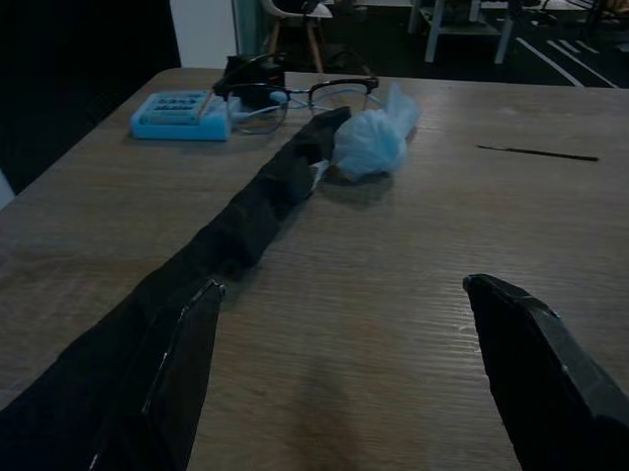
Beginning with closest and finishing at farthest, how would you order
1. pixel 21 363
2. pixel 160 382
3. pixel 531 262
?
pixel 160 382
pixel 21 363
pixel 531 262

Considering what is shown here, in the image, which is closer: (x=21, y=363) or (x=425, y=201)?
(x=21, y=363)

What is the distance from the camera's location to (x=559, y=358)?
71 mm

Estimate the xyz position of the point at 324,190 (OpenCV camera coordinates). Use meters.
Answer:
(0.007, -0.031, 0.289)

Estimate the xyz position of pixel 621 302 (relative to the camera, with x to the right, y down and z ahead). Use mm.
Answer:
(157, 34, 209)

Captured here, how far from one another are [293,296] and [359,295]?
0.033 meters

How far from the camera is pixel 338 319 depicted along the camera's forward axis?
19.9cm

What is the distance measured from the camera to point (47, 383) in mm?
157

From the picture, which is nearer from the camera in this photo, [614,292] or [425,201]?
[614,292]

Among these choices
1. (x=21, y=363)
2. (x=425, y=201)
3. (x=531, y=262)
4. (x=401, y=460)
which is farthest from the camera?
(x=425, y=201)

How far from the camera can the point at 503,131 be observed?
0.364m

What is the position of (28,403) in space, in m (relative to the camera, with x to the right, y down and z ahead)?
(-0.105, 0.062, 0.152)

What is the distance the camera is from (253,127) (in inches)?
14.64

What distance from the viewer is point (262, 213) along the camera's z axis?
0.225 metres

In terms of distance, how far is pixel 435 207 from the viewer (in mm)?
274

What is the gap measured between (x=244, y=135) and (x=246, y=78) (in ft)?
0.212

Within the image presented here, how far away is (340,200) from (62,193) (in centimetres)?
19.2

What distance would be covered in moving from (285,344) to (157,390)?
124 mm

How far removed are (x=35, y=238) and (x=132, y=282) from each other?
0.256 feet

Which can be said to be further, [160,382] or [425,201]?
[425,201]

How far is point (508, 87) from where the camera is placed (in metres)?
0.448

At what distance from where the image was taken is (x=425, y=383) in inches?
6.76
